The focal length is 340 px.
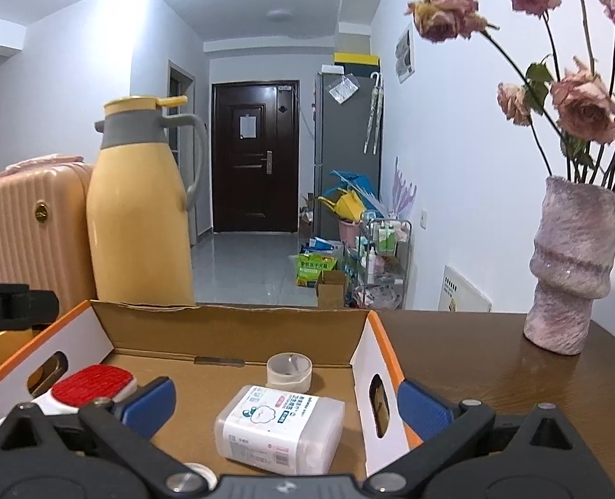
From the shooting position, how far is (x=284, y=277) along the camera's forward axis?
3.058 meters

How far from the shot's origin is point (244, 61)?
165.77 inches

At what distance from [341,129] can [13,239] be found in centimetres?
275.2

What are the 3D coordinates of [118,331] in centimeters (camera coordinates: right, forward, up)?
(-22.4, 36.0, -9.2)

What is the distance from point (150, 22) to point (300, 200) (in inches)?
114.82

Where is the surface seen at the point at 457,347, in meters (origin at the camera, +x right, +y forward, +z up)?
(0.202, 0.419, -0.125)

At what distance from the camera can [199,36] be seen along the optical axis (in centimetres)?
372.3

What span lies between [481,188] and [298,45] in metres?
3.843

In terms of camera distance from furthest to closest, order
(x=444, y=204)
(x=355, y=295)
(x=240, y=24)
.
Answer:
(x=240, y=24)
(x=355, y=295)
(x=444, y=204)

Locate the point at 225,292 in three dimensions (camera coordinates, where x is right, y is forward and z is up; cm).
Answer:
(-65.2, 270.0, -33.5)

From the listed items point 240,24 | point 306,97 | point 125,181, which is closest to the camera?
point 125,181

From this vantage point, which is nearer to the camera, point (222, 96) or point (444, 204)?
point (444, 204)

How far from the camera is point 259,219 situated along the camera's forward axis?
4.683m

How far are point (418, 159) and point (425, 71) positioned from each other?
509 mm

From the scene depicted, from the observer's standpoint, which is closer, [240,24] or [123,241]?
[123,241]

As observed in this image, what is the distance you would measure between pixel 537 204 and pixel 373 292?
4.469 feet

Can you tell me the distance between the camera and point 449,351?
0.411m

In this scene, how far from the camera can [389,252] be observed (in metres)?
1.894

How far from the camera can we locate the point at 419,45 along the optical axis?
166.5cm

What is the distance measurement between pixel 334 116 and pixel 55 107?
2.451 m

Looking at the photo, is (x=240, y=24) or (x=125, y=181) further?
(x=240, y=24)

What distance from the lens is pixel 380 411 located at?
0.818ft

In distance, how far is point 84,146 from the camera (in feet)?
7.760
